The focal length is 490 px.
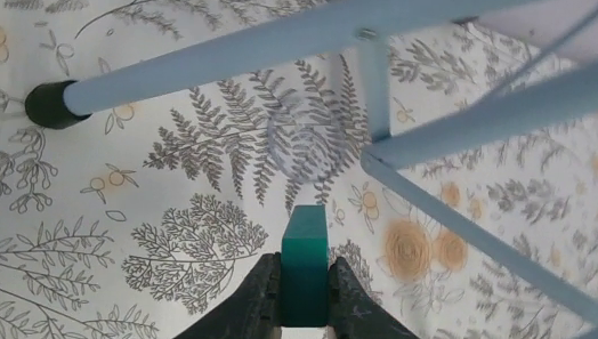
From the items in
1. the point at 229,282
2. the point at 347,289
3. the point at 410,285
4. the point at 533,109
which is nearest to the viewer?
the point at 347,289

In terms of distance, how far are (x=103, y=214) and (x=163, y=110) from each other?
0.199 ft

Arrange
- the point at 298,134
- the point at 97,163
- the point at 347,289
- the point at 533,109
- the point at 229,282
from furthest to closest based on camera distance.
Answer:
the point at 298,134 > the point at 229,282 > the point at 97,163 > the point at 533,109 > the point at 347,289

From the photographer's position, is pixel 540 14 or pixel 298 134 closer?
pixel 298 134

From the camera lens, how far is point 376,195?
0.311m

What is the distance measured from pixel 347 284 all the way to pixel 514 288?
0.971ft

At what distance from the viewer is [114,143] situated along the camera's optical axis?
0.237m

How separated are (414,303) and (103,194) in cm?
19.9

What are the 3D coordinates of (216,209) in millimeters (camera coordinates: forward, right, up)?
(256, -43, -21)

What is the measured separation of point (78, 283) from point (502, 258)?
191 mm

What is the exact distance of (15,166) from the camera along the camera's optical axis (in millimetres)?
214

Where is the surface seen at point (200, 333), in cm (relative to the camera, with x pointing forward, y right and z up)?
(8.5, -1.7, -2.9)

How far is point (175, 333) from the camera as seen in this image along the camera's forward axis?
23.2 cm

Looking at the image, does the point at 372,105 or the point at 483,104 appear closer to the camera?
the point at 483,104

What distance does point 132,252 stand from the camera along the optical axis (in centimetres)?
23.1

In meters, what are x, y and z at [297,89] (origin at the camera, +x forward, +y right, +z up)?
(0.297, -0.001, 0.047)

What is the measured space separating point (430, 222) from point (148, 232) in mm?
187

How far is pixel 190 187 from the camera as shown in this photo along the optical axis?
251 millimetres

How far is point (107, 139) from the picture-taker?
236mm

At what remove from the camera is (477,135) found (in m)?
0.213

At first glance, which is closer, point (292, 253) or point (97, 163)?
point (292, 253)

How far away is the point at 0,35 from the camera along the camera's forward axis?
0.729ft

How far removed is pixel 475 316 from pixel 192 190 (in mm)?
218
